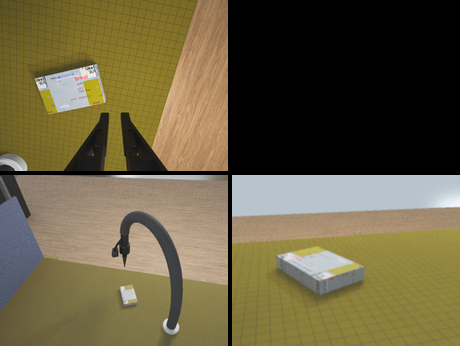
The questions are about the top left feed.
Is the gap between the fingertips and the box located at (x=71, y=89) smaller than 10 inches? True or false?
True

